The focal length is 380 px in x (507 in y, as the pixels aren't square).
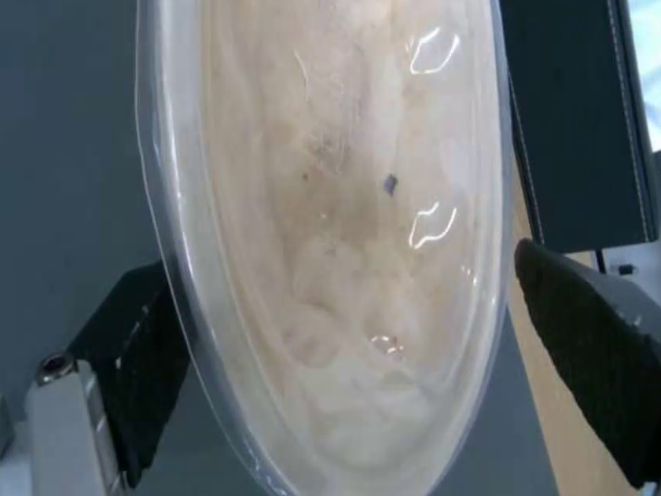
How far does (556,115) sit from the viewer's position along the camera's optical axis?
1.058 ft

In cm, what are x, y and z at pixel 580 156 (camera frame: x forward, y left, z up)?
(31.9, -21.2, 5.9)

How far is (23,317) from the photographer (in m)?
0.106

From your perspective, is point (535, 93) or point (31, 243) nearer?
point (31, 243)

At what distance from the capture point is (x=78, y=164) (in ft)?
0.387

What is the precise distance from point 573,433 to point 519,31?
30.0 centimetres

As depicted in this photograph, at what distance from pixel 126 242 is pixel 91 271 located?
1.2 centimetres

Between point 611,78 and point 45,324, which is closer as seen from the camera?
point 45,324

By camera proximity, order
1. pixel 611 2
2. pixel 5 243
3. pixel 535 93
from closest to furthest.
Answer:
pixel 5 243 < pixel 611 2 < pixel 535 93

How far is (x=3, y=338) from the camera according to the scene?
10.3 cm

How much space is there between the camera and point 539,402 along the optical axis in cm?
32.9

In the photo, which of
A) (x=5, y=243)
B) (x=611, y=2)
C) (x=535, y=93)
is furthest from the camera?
(x=535, y=93)

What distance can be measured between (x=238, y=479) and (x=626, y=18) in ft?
1.164

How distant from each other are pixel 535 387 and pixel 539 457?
0.141 feet

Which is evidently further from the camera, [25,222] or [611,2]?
[611,2]

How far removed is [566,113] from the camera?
1.041 feet

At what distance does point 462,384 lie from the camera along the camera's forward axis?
0.122m

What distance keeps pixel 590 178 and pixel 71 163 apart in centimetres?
36.2

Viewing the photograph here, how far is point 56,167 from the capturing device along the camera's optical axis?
4.48 inches

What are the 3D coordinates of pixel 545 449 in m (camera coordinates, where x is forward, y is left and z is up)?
(0.326, -0.187, -0.131)

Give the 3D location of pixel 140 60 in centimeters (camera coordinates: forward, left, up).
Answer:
(13.2, 6.5, 4.8)

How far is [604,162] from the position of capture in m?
0.310

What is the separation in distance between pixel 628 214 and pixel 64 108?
37.9 centimetres
